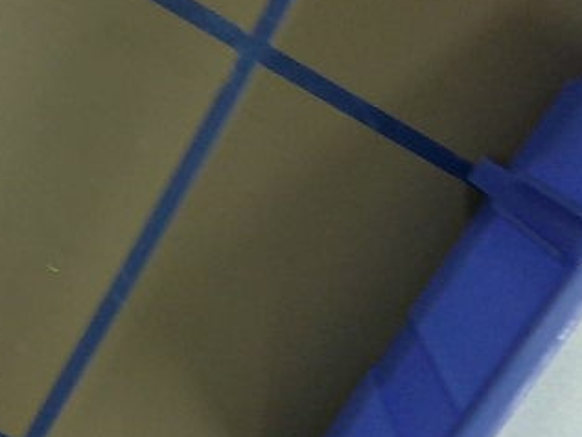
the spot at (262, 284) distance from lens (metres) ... 0.427
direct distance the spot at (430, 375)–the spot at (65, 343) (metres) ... 0.183
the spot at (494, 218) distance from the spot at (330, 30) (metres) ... 0.115
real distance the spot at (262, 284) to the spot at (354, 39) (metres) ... 0.128
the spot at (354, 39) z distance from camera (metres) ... 0.399
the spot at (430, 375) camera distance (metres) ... 0.367
